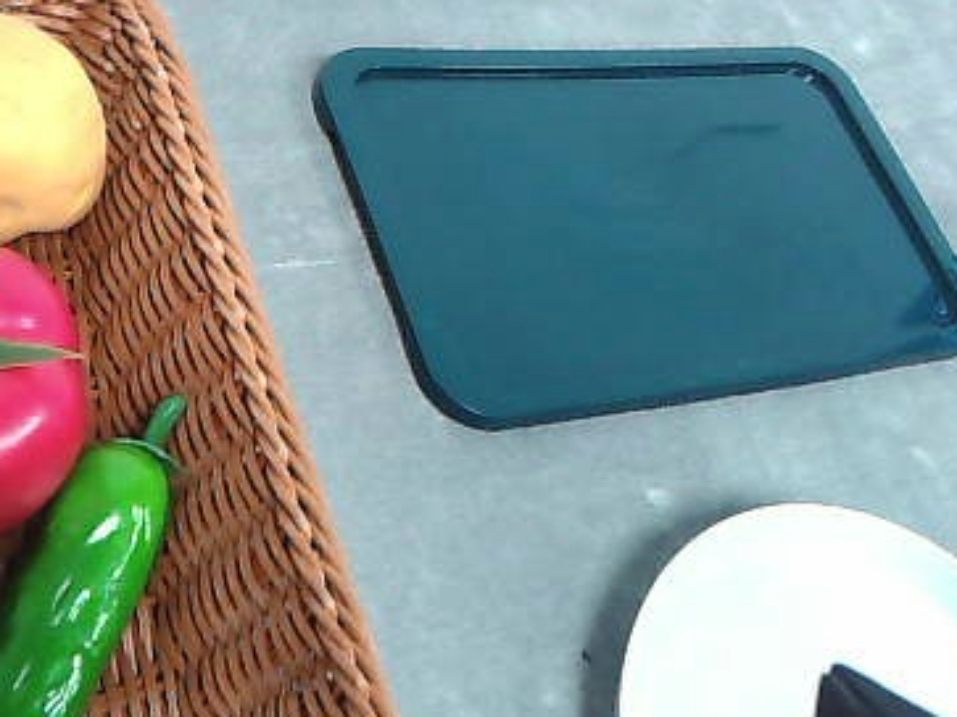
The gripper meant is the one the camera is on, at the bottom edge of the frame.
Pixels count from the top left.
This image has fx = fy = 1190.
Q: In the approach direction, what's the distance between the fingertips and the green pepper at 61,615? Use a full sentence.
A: Along the tool axis, the green pepper at 61,615 sits beyond the tool tip by 15.0 cm.
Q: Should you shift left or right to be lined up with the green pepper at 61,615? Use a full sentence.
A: The side of the gripper that the green pepper at 61,615 is on is the left.
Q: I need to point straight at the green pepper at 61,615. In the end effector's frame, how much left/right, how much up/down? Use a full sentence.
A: Aligning the claw with the green pepper at 61,615 in gripper coordinates takes 7.8 cm to the left and 7.6 cm down.
